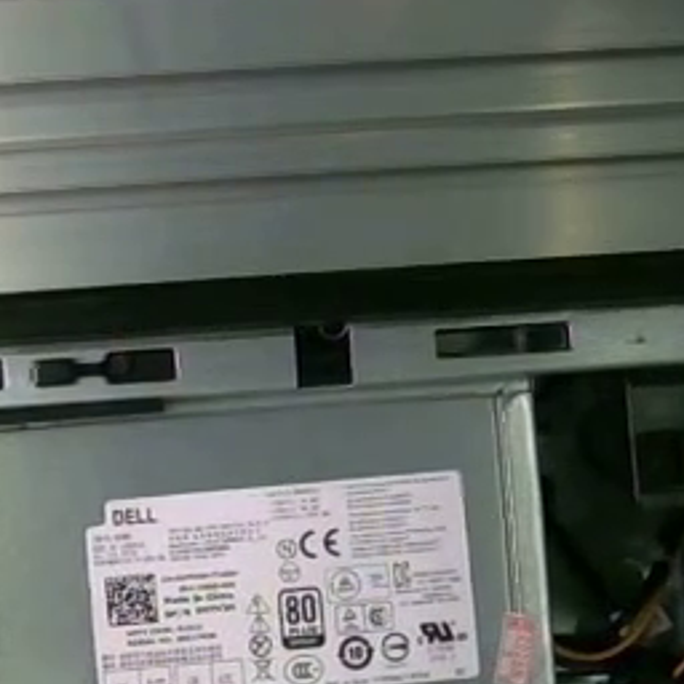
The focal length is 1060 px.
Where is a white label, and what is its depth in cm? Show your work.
Position in the image: (332, 586)
Opposite edges: (91, 609), (468, 573)
Size in pixels = sqrt((468 - 91)**2 + (609 - 573)**2) = 379 px
Physical size ~ 7.7 cm
Depth = focal length * physical size / size in pixels = 1060 * 7.7 / 379 = 21.5 cm
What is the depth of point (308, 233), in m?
0.38
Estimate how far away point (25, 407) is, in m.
0.21
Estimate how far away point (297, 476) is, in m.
0.22
